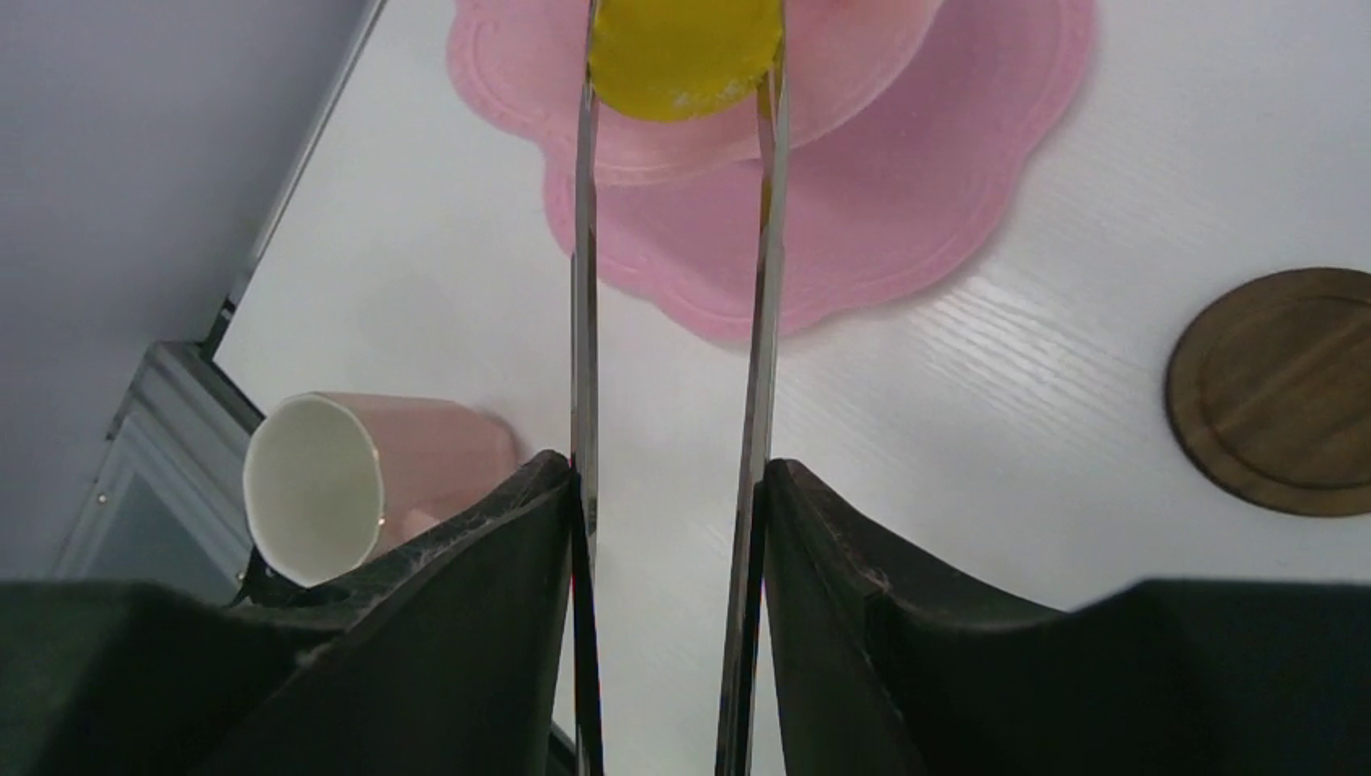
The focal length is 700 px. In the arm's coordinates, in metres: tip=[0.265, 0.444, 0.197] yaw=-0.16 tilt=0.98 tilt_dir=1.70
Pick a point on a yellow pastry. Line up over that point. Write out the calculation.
Yellow pastry: at (683, 57)
Going straight down, the gripper lands at: (832, 442)
Error right in the picture ≈ 0.004 m
Error up in the picture ≈ 0.087 m
Picture right, in the arm's axes = (cos(yaw), sin(yaw)) = (cos(-0.16), sin(-0.16)) = (0.987, -0.159)
Picture up, in the arm's axes = (-sin(yaw), cos(yaw)) = (0.159, 0.987)
Move = error right × picture right + error up × picture up = 0.004 × (0.987, -0.159) + 0.087 × (0.159, 0.987) = (0.018, 0.085) m
New position = tip + move = (0.265, 0.444) + (0.018, 0.085) = (0.283, 0.529) m
Distance to move = √(0.018² + 0.085²) = 0.087 m
Lined up to begin with (within 0.02 m)? 0.087 ≥ 0.02, so no
